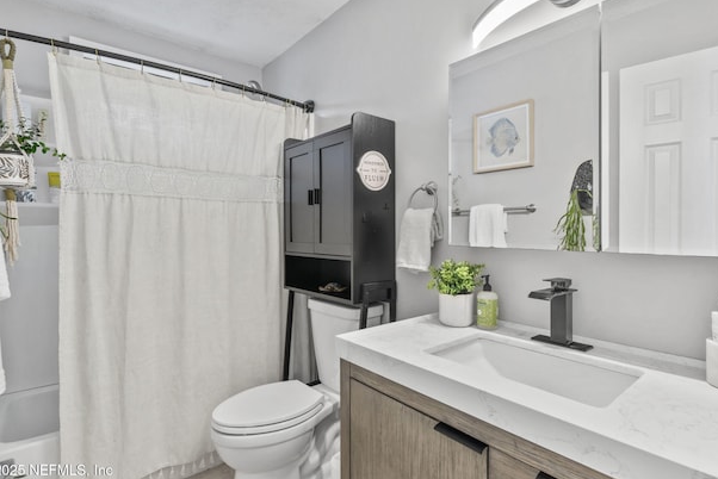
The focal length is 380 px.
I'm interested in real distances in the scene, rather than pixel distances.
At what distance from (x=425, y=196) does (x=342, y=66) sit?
3.18ft

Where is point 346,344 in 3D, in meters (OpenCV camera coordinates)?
(-0.04, 0.33, 1.19)

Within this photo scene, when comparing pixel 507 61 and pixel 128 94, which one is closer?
pixel 507 61

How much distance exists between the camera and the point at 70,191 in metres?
1.66

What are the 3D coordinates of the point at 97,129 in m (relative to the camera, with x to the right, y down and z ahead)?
(-1.17, -0.49, 1.72)

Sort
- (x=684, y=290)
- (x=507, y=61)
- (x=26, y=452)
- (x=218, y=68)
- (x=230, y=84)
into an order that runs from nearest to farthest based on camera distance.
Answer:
(x=684, y=290), (x=507, y=61), (x=26, y=452), (x=230, y=84), (x=218, y=68)

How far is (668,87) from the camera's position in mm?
988

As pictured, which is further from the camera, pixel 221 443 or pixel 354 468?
pixel 221 443

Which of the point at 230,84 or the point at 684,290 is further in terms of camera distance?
the point at 230,84

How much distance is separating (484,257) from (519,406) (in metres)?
0.79

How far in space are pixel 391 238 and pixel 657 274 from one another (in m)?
1.03

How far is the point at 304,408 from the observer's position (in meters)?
1.64

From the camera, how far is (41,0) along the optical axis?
2064 mm

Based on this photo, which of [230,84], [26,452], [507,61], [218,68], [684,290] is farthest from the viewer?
[218,68]

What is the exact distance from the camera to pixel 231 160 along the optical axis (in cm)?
208

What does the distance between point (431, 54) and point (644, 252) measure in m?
1.14

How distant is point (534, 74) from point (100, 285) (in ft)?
6.43

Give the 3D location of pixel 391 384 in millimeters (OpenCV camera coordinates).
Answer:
(90, 395, 1036)

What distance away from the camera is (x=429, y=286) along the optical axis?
1459mm

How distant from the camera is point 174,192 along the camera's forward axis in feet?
6.26

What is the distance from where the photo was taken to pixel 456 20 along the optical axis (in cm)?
154

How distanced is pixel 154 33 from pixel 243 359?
2085mm

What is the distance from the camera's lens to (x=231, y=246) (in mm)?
2085
